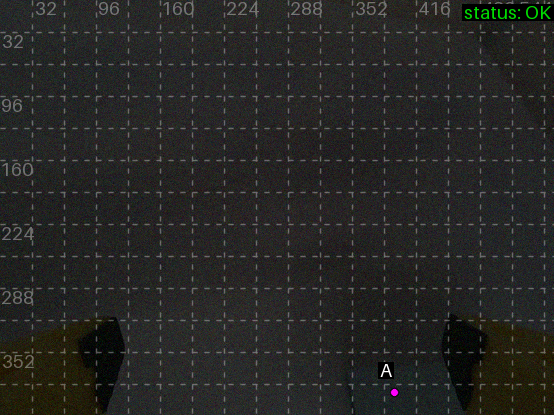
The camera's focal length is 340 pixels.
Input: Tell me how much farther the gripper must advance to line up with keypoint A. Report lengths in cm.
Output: 10.1 centimetres
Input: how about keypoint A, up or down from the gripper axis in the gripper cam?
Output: down
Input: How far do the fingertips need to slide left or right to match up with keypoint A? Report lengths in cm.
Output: 8.6 centimetres right
